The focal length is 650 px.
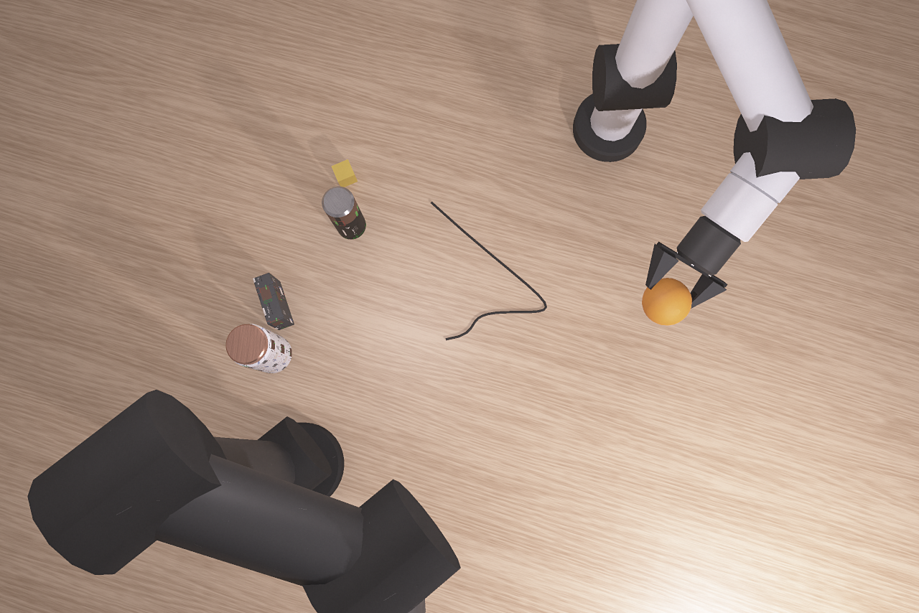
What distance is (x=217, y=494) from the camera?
0.560 metres

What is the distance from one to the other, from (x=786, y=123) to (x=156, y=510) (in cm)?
79.8

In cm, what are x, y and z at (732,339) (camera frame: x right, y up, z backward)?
(47.8, -5.8, -113.4)

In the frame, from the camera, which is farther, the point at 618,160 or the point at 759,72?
the point at 618,160

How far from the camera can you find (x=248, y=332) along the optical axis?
995mm

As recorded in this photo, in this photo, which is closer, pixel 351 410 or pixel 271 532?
pixel 271 532

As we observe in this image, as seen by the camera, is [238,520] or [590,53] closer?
[238,520]

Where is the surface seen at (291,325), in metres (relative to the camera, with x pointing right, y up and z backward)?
(-0.297, -0.034, -1.143)

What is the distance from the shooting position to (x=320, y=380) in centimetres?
112.8

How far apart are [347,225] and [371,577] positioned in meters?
0.644

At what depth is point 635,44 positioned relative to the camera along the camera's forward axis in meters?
0.896

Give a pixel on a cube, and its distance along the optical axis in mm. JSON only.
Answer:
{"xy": [344, 174], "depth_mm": 1163}

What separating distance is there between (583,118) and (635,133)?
9.8cm

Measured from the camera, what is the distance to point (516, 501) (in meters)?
1.088

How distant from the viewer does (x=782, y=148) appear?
2.593ft

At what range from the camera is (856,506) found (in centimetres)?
108.0

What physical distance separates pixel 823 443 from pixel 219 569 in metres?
1.036

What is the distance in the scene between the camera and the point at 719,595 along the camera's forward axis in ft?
3.468
